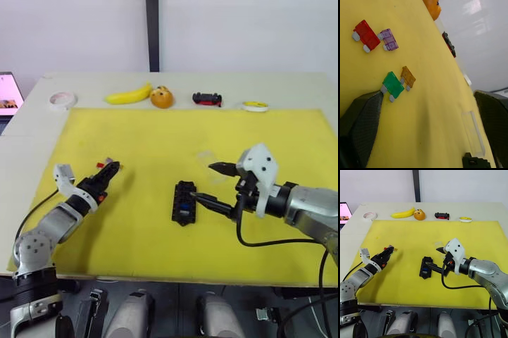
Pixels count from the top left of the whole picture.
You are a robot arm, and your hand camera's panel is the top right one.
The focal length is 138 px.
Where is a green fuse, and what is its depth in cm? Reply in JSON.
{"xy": [392, 85], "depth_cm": 11.3}
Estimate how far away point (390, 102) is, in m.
0.107
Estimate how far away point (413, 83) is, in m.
0.151
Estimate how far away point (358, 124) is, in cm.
5.9
